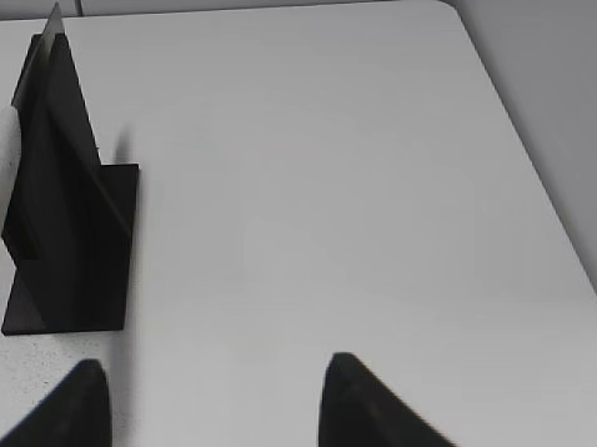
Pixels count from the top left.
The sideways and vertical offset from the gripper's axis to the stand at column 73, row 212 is 0.087 m left and 0.051 m down.
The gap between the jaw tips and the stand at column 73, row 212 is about 0.292 m.
